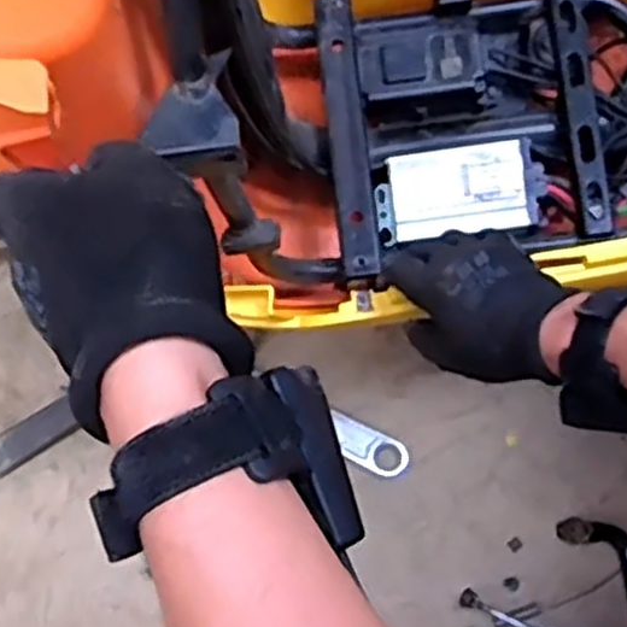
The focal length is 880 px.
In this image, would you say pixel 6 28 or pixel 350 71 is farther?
pixel 350 71

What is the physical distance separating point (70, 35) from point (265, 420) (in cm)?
22.4

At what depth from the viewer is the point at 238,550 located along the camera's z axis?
0.24 meters

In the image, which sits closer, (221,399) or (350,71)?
(221,399)

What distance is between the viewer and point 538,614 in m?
0.76

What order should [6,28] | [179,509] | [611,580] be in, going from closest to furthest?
1. [179,509]
2. [6,28]
3. [611,580]

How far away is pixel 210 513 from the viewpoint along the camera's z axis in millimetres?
248

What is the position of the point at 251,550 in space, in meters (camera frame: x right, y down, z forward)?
(-0.018, 0.067, 0.246)

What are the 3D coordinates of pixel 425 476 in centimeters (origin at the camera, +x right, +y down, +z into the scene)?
(10.4, 15.2, 81.2)

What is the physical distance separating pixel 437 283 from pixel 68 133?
26.3cm

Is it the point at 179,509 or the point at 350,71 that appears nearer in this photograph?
the point at 179,509

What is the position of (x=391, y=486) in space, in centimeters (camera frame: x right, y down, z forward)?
(7.4, 16.4, 82.6)

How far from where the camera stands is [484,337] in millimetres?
548

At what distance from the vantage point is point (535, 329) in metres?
0.53

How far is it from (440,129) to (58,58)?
379mm

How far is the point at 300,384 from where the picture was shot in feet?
1.07

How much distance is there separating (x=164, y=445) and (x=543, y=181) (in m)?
0.49

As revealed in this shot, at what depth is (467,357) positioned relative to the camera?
57.1cm

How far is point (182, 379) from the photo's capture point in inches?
10.28

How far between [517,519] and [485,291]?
0.32m

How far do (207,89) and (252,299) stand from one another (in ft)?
0.63

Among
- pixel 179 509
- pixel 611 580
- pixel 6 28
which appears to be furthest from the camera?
pixel 611 580

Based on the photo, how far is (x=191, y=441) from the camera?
25.2 cm
